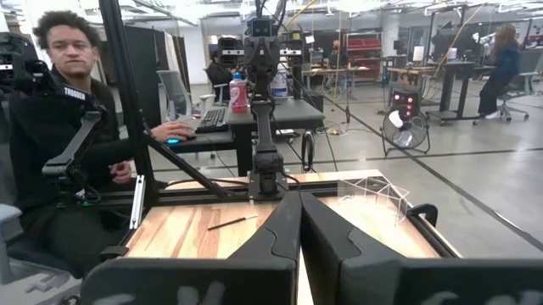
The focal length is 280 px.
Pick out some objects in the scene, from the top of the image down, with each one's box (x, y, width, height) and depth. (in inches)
- black desk: [427, 62, 52, 63]; 172.6 in
- gray office chair: [498, 84, 31, 38]; 172.9 in
- black floor fan: [380, 105, 50, 52]; 136.4 in
- black keyboard: [195, 108, 32, 26]; 56.6 in

